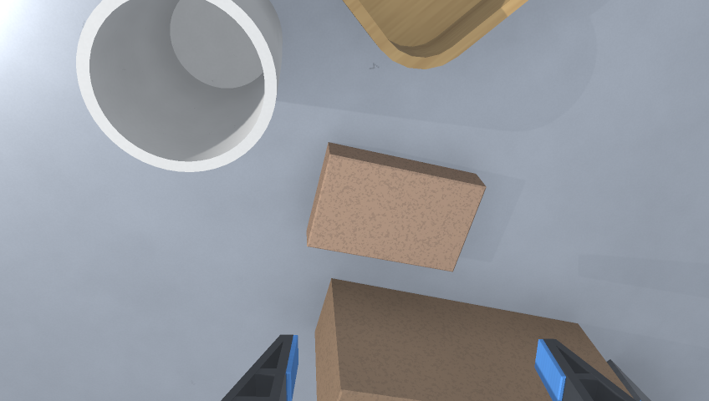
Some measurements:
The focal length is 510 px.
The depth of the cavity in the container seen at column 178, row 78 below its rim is 8.4 centimetres.
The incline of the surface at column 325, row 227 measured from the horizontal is 0°.
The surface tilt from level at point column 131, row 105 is 90°.
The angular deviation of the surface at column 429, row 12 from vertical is 90°.
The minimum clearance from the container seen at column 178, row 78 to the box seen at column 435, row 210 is 3.9 centimetres.
